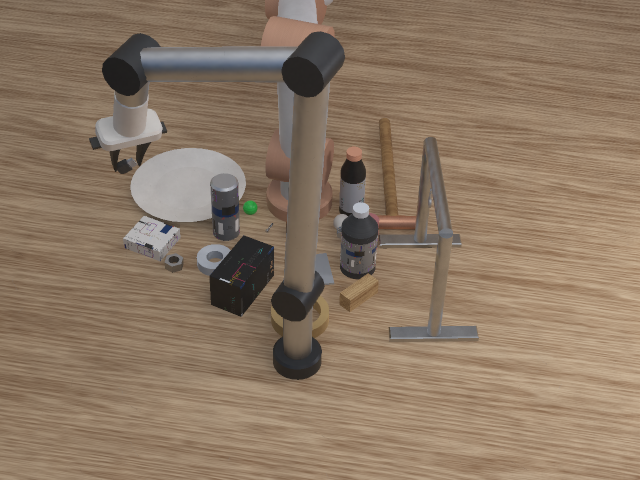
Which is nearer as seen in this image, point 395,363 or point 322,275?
point 395,363

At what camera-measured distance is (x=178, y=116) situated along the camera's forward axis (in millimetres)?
2633

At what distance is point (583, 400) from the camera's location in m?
2.064

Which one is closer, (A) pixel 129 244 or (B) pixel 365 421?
(B) pixel 365 421

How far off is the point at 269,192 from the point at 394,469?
0.684m

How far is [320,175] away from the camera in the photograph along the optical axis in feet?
5.906

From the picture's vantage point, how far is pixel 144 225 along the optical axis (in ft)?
7.646

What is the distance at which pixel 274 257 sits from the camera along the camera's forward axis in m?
2.310

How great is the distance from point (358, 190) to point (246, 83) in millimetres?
519

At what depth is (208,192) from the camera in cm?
244.1

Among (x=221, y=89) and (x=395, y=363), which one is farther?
(x=221, y=89)

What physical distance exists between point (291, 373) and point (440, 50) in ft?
3.547

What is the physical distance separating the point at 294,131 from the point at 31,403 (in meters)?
0.691

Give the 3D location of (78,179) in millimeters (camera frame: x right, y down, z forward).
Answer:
(-496, -124, 2469)

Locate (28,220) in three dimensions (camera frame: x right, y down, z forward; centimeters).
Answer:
(-57.6, -3.9, 237.3)

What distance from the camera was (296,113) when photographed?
171.8 centimetres

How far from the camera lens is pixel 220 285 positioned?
2163 mm
